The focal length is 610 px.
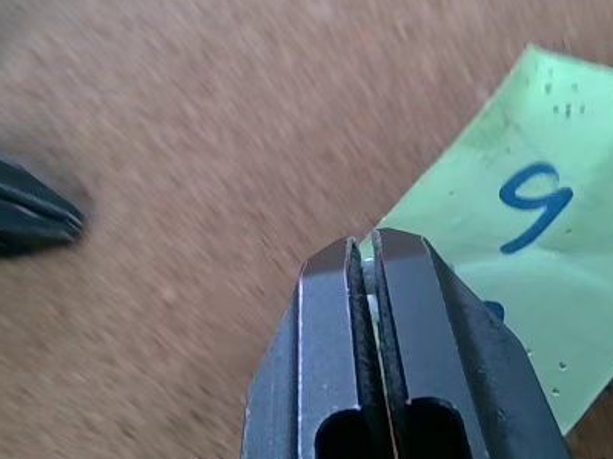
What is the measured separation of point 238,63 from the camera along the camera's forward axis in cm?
16.8

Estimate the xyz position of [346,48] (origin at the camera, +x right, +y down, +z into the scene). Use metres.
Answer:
(0.011, -0.048, 0.162)

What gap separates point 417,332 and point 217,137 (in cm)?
10.0

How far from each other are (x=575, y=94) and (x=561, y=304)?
48mm

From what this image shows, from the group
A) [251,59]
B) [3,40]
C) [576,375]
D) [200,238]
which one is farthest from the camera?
[3,40]

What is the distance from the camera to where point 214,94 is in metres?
0.165

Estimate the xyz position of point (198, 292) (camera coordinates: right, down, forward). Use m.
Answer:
(-0.025, 0.015, 0.140)

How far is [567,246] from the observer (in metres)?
0.106

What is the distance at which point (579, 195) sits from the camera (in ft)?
0.361

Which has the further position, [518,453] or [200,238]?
[200,238]

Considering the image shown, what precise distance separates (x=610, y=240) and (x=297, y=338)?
0.061 m

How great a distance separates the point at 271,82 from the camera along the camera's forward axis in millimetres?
163

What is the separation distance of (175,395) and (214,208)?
0.046 m

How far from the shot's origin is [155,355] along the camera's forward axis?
0.135 m

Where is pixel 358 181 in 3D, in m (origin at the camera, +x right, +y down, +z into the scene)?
(0.012, -0.011, 0.143)

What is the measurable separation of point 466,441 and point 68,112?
153 mm

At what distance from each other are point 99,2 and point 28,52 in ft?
0.091

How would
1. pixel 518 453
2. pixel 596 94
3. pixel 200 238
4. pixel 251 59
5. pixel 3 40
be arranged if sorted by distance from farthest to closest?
1. pixel 3 40
2. pixel 251 59
3. pixel 200 238
4. pixel 596 94
5. pixel 518 453

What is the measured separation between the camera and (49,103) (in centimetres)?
17.9

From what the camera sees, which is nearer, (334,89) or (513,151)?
(513,151)

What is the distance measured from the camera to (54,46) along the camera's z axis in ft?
0.625

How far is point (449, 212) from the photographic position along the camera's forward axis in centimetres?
12.3

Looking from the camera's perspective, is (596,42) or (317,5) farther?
(317,5)
